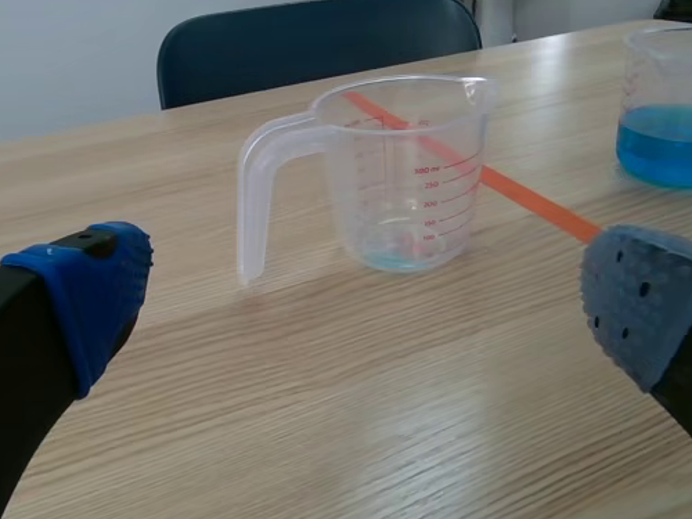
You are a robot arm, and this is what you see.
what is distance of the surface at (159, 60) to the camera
Approximately 655 mm.
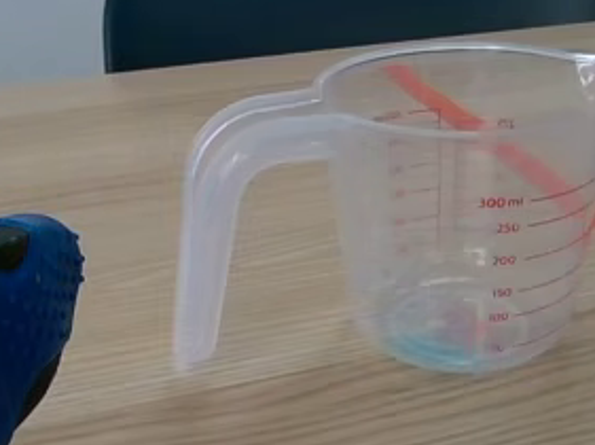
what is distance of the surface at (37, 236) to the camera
Approximately 102 mm.
